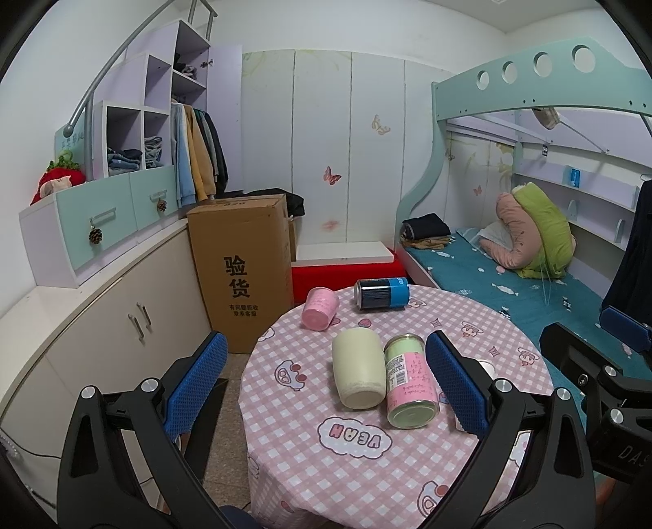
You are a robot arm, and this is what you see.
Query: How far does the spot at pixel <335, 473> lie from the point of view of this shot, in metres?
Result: Its depth is about 0.216 m.
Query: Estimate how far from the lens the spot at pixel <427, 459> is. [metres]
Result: Roughly 0.220 m.
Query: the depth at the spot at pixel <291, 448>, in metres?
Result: The camera is 0.250 m from the spot at pixel <291, 448>.
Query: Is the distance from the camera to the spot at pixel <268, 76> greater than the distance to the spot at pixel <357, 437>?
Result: Yes
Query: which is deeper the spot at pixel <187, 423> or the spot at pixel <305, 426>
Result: The more distant is the spot at pixel <305, 426>.
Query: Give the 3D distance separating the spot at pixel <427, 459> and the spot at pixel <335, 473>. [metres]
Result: They're about 0.116 m apart.
